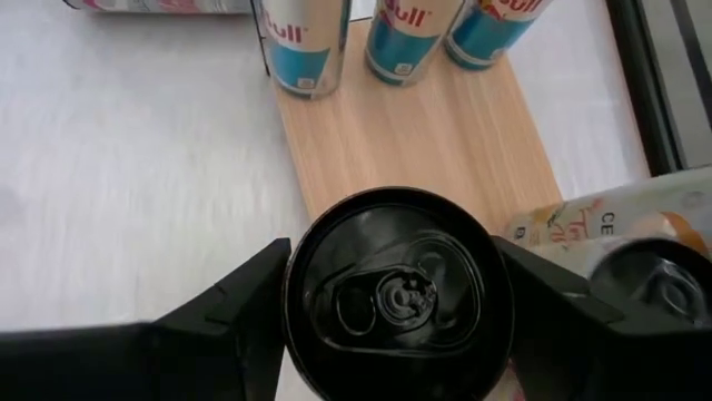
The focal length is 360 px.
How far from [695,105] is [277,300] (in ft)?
1.543

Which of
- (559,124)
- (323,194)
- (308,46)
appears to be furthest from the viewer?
(559,124)

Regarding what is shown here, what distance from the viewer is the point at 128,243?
0.932 feet

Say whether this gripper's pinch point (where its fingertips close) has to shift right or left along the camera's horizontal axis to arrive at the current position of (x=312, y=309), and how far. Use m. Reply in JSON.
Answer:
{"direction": "left", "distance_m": 0.021}

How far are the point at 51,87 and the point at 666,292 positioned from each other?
41.7cm

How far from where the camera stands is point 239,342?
64 millimetres

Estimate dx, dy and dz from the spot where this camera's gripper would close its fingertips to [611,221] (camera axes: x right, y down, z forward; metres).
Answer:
(0.116, -0.008, 0.068)

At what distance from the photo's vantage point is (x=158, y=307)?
277 mm

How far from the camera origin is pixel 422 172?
10.87 inches

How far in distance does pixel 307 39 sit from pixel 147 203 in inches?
7.52

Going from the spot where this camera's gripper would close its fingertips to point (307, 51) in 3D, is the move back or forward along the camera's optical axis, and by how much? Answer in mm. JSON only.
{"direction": "forward", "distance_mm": 104}

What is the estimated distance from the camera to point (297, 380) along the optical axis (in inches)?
11.04

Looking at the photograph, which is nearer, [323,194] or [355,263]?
[355,263]

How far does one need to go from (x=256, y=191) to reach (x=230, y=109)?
76 mm

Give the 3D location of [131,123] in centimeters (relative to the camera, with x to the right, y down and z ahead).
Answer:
(-18.6, -6.5, 30.3)

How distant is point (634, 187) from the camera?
178 mm

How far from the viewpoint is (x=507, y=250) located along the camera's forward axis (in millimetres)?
95

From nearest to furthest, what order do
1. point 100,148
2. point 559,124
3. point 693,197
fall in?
point 693,197 → point 100,148 → point 559,124

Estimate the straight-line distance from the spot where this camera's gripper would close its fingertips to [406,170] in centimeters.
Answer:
17.3

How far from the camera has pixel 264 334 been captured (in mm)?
77

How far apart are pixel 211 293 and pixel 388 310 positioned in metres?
0.042

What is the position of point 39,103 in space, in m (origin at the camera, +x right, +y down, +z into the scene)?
(-0.259, -0.080, 0.297)

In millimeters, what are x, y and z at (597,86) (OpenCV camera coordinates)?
(249, -115, 365)

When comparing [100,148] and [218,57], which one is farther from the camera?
[218,57]

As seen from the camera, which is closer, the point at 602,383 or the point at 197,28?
the point at 602,383

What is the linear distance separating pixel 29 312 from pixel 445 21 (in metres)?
0.355

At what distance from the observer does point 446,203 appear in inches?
3.77
